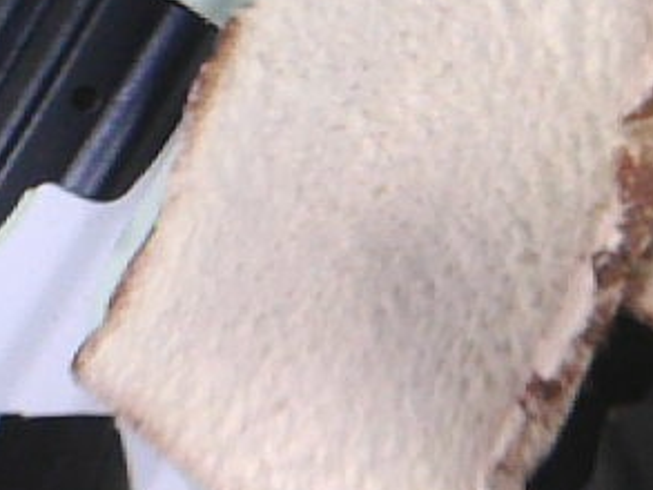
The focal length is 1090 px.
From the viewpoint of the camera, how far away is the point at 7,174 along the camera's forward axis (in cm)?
24.9

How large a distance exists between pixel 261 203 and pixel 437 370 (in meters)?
0.052

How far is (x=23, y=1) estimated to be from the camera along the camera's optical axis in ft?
0.766

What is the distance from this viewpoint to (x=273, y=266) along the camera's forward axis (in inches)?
8.33

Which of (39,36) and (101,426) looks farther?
(39,36)

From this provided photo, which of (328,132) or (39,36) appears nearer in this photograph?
(328,132)

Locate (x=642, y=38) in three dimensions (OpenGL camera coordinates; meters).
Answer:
(0.051, 0.033, -0.176)

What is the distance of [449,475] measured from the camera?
183 mm

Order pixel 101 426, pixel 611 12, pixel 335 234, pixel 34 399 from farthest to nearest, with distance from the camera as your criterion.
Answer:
pixel 34 399 → pixel 335 234 → pixel 611 12 → pixel 101 426

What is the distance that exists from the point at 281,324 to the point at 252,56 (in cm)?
5.4

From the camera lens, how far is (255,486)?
0.688ft

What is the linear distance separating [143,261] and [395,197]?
0.067 m

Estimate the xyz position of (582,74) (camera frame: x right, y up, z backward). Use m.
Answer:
(0.042, 0.028, -0.180)

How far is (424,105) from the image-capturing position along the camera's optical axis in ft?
0.638

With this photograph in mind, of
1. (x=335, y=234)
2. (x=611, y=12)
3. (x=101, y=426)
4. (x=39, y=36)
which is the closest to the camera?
(x=101, y=426)

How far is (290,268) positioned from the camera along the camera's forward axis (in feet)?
0.684

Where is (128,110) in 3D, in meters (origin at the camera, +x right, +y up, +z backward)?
(-0.047, 0.032, -0.259)

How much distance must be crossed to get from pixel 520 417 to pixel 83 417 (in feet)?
0.282

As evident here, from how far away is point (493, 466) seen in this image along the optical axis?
0.584 ft

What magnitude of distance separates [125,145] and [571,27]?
0.396ft

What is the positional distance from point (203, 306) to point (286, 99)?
4.5cm

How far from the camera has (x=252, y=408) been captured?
0.212 meters

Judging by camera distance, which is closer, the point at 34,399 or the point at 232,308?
the point at 232,308
